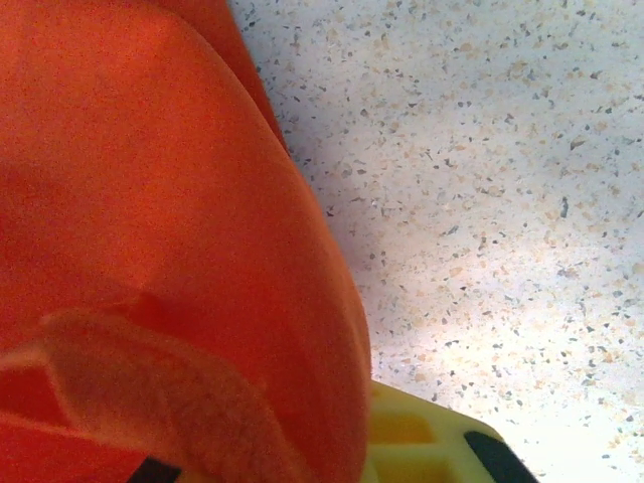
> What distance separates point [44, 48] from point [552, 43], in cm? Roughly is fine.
A string stretched from point [44, 48] to point [552, 43] would measure 22 cm.
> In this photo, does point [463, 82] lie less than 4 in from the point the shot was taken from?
no
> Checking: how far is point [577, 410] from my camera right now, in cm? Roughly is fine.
The camera is separated from point [577, 410] by 15 cm.
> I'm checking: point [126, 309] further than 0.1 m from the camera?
yes
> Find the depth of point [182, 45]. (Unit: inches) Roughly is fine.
The camera sees point [182, 45] at a depth of 7 in.
